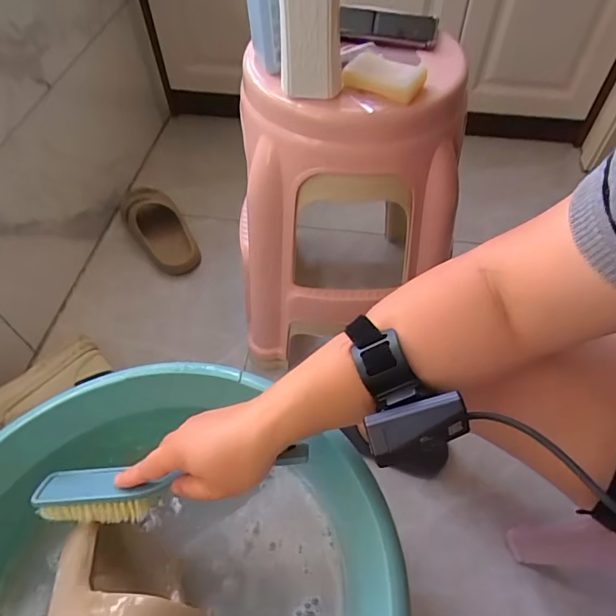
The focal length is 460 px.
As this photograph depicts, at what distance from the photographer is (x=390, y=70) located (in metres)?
0.56

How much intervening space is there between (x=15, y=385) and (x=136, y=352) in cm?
20.5

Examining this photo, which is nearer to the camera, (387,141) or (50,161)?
(387,141)

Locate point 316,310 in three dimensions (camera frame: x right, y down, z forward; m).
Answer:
(0.015, 0.004, 0.754)

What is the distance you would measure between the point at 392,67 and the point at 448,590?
739 millimetres

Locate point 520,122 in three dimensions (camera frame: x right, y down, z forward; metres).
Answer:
(0.626, -0.546, 1.366)

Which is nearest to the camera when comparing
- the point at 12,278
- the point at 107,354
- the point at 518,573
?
the point at 518,573

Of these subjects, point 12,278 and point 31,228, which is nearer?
point 31,228

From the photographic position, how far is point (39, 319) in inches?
46.85

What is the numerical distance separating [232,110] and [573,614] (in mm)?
1579

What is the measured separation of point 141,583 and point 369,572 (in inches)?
8.19

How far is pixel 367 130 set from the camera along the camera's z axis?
54.3 centimetres

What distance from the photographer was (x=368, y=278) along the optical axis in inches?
42.38

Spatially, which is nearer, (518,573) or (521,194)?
(518,573)

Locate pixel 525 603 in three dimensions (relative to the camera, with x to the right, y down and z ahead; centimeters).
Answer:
(33.1, 45.0, 67.5)

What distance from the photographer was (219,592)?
1.346 ft

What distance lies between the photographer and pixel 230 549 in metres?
0.43

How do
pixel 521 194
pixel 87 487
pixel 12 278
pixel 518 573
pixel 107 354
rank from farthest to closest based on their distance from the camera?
pixel 521 194, pixel 12 278, pixel 107 354, pixel 518 573, pixel 87 487

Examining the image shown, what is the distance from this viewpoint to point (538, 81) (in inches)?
52.33

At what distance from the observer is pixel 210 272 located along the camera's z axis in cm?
114.8

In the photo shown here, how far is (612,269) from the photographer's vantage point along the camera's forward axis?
0.807 feet

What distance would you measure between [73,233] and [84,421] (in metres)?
0.79

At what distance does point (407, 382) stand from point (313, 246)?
36.85 inches
